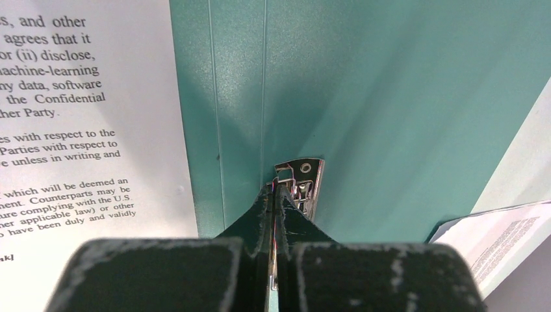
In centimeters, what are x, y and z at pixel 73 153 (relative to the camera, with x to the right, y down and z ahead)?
(-7.2, -0.1, 9.8)

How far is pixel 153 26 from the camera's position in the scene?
0.088m

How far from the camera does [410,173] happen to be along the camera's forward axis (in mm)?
197

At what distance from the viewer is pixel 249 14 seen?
0.321 feet

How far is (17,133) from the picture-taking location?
0.289ft

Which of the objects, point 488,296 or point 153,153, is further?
point 488,296

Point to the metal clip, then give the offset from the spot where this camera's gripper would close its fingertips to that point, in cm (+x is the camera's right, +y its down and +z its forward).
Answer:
(302,185), offset (1.5, -0.3, 0.3)

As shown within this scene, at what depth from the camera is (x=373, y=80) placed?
138mm

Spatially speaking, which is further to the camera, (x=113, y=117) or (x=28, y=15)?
(x=113, y=117)

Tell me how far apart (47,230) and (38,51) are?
70 millimetres

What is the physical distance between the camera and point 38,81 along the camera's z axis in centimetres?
8.3

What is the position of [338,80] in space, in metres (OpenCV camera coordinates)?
(0.028, -0.035, 0.129)

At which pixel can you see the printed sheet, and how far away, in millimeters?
[84,130], 95 millimeters

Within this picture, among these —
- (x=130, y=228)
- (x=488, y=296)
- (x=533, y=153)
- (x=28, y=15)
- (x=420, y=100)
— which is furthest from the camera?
(x=488, y=296)

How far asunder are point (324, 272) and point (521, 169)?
346 millimetres

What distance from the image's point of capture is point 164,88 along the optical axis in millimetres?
99

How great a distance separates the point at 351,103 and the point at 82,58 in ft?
0.364

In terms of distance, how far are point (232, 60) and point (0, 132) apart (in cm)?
7.7

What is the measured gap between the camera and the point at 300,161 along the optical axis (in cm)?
14.3
